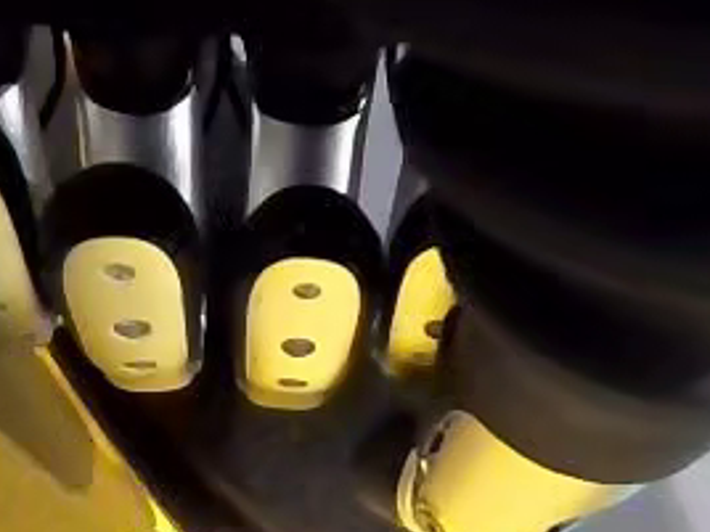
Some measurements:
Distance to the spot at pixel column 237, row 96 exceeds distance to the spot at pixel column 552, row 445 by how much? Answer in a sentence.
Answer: The spot at pixel column 237, row 96 is 3.1 cm farther back.
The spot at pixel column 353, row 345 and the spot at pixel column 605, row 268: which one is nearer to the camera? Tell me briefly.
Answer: The spot at pixel column 605, row 268, it seems.
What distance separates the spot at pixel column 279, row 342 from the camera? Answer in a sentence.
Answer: I'd say 10.7 cm.
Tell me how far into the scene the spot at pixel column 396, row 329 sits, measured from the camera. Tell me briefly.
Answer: Maybe 10.5 cm.
